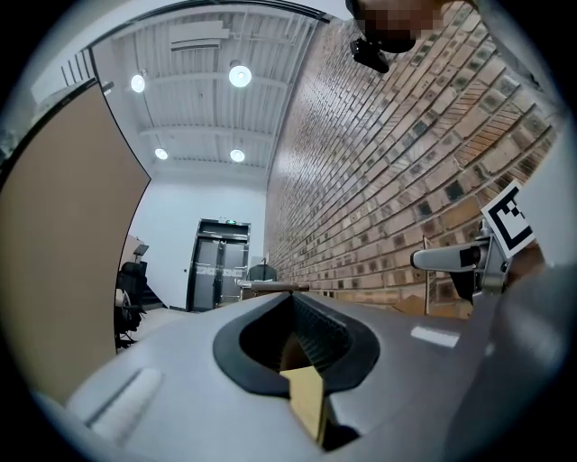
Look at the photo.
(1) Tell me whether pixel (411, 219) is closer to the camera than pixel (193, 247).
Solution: yes
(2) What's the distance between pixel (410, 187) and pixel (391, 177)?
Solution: My estimate is 0.3 ft.
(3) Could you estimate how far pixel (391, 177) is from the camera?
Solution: Approximately 1.4 ft.
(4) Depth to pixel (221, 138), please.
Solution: I'd say 13.6 ft.
